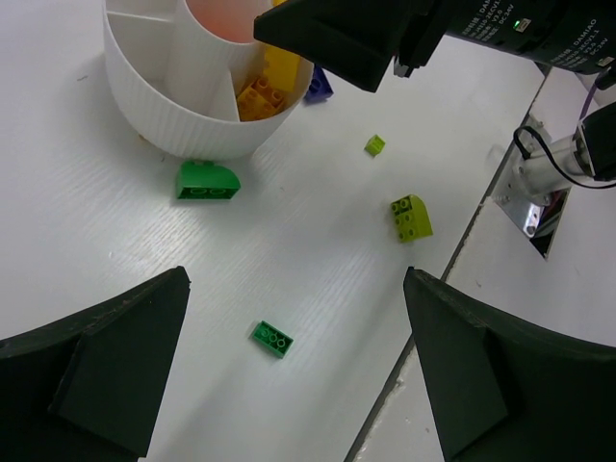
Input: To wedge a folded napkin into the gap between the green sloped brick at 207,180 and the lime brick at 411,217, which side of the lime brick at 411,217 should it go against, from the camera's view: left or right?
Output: left
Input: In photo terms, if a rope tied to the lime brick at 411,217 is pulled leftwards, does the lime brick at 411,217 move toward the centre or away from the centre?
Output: toward the centre
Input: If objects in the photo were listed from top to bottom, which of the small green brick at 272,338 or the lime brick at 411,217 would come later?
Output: the small green brick
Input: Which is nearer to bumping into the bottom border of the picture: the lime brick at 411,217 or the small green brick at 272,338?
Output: the small green brick
